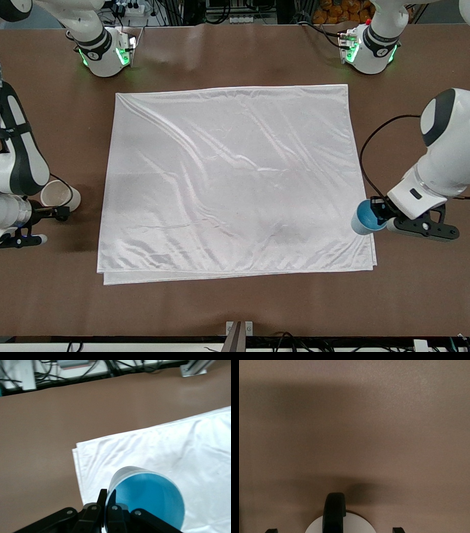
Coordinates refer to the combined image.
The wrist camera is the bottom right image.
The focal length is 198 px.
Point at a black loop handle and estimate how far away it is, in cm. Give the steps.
Position in the image: (334, 523)
Opposite edges: (322, 524), (343, 525)
Apparent size = sqrt((343 - 322)**2 + (525 - 524)**2) = 21 px
Real size ~ 1.6 cm
Depth = focal length * real size / apparent size = 198 * 1.6 / 21 = 15.1 cm
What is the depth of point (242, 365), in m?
0.178
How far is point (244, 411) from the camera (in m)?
0.190
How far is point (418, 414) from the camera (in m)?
0.189
